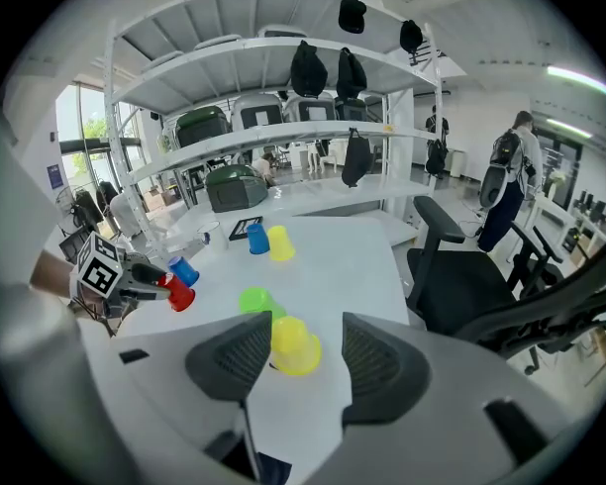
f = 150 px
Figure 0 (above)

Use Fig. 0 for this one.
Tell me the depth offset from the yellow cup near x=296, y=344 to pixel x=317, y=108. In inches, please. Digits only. 21.3
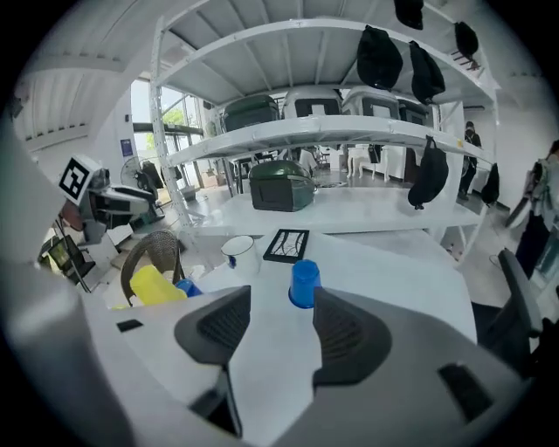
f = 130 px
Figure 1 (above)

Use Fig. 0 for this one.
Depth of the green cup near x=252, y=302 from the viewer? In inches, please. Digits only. 8.2
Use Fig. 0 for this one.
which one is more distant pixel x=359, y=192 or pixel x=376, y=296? pixel x=359, y=192
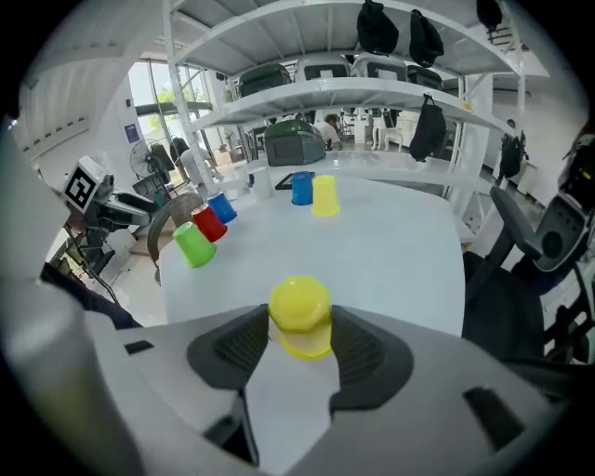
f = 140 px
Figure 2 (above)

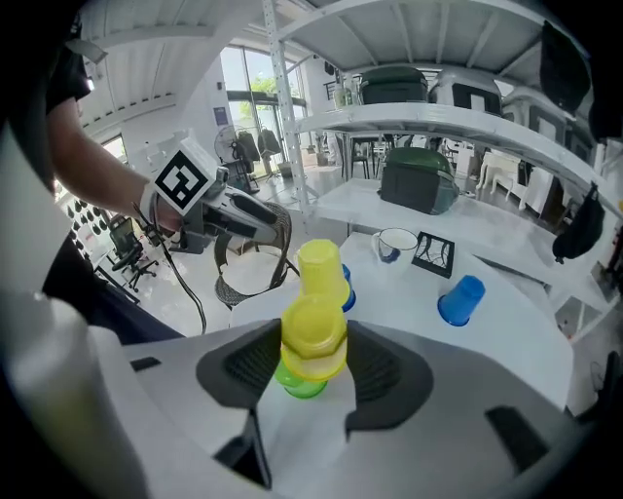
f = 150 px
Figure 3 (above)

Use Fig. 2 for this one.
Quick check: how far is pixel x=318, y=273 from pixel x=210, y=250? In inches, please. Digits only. 9.0
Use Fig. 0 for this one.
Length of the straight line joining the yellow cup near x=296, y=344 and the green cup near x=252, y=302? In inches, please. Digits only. 3.7
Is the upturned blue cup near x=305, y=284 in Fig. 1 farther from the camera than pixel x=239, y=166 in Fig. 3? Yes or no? no
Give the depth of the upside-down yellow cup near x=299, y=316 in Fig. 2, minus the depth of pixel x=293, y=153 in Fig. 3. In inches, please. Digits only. -18.1
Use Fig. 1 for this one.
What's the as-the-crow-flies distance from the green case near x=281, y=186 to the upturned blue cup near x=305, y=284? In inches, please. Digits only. 18.5
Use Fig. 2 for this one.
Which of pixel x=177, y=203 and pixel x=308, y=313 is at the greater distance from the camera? pixel x=177, y=203
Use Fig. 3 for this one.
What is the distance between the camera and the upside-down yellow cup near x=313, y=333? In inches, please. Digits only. 4.1
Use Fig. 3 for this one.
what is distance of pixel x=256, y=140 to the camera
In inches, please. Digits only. 129.2
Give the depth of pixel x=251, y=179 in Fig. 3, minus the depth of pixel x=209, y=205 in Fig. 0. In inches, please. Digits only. 95.5
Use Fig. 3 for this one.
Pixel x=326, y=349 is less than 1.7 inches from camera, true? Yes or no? no
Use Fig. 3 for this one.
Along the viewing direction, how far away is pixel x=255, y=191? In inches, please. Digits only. 117.1
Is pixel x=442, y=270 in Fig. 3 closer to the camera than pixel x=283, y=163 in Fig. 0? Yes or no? yes
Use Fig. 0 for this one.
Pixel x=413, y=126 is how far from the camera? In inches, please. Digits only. 41.6
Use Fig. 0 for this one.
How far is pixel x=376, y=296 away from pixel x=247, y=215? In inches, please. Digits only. 26.5
